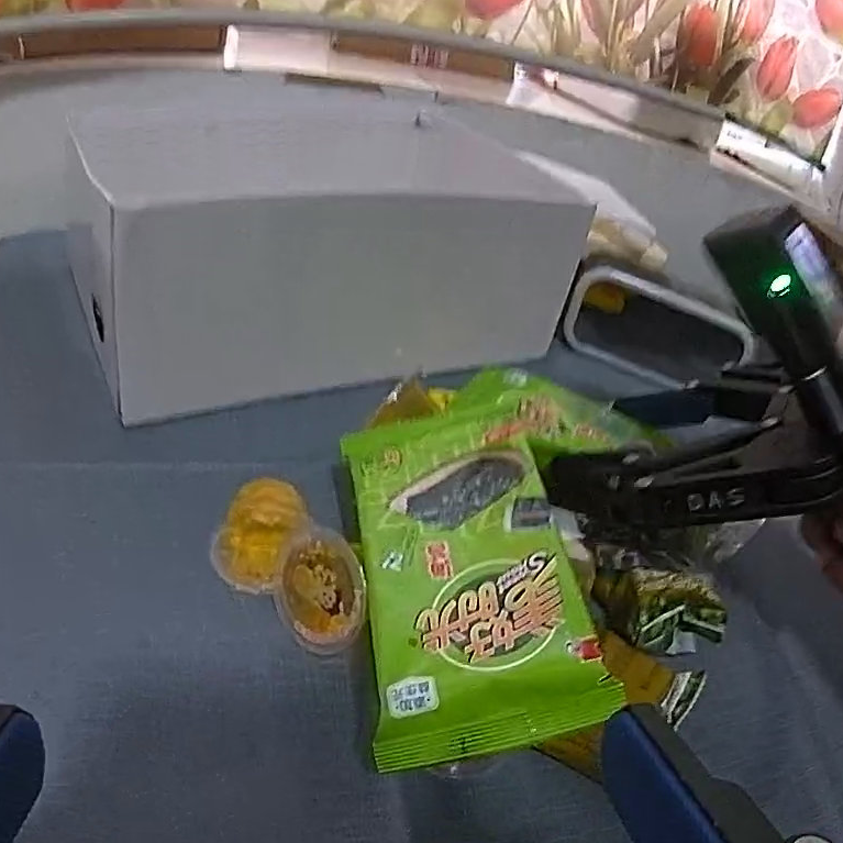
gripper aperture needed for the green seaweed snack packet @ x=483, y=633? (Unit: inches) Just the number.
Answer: 2.8
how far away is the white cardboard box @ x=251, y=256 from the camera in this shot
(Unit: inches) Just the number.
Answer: 11.6
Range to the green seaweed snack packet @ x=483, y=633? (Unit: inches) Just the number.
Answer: 8.3
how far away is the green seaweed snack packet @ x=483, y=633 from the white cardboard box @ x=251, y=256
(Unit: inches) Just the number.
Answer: 7.8
